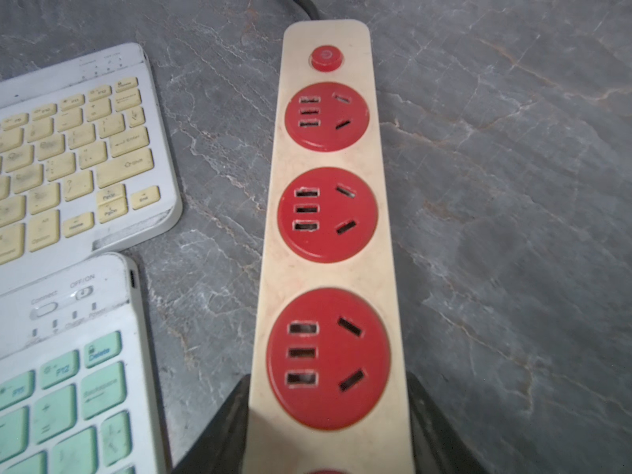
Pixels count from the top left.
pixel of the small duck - no small duck in view
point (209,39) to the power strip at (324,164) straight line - 16.0 centimetres
